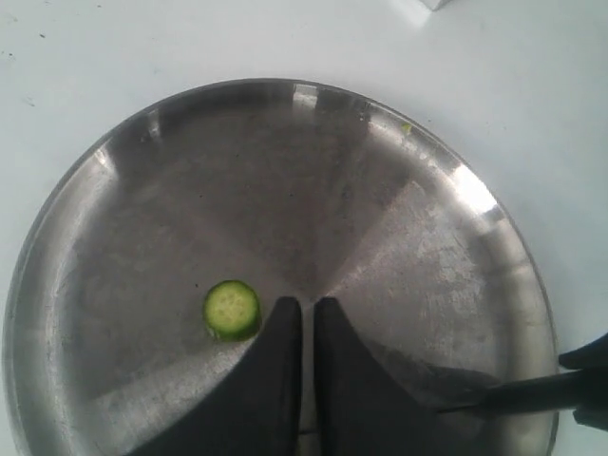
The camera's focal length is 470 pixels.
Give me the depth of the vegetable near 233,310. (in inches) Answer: ~8.5 in.
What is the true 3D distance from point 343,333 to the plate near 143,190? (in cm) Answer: ~16.8 cm.
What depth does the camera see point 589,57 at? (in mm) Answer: ~411 mm.
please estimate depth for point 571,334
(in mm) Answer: ~267 mm.
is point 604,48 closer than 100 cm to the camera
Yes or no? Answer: Yes.
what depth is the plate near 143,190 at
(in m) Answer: ~0.235 m.
